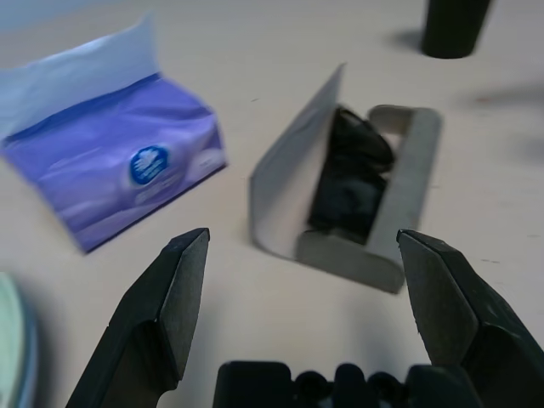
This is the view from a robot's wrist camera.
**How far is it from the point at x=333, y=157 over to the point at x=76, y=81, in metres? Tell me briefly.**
About 0.158m apart.

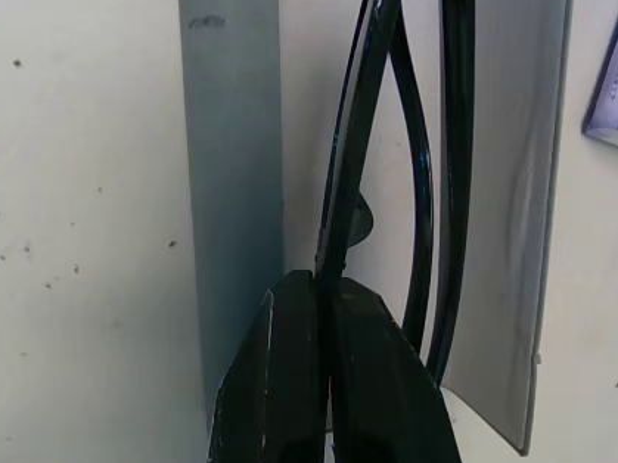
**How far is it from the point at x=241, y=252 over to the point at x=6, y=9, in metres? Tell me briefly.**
About 0.083m apart.

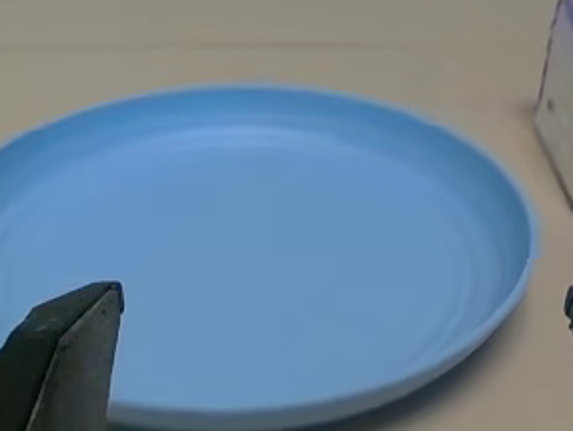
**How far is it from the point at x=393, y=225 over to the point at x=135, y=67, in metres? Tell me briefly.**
About 0.213m apart.

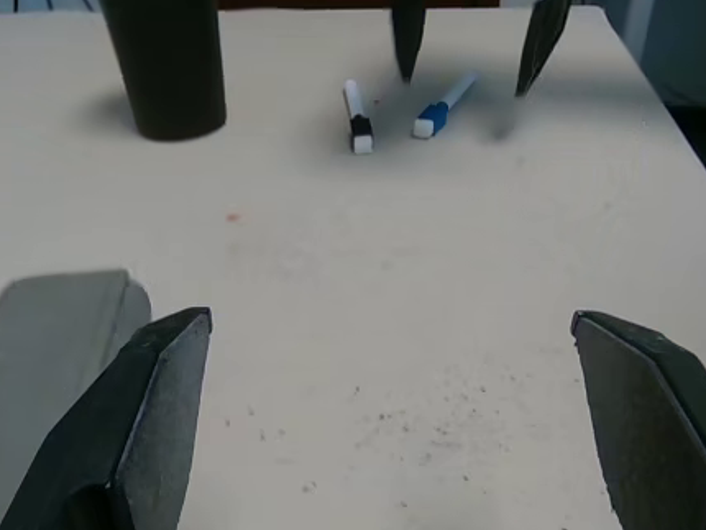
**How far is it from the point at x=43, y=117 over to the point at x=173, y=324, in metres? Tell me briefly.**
About 0.402m apart.

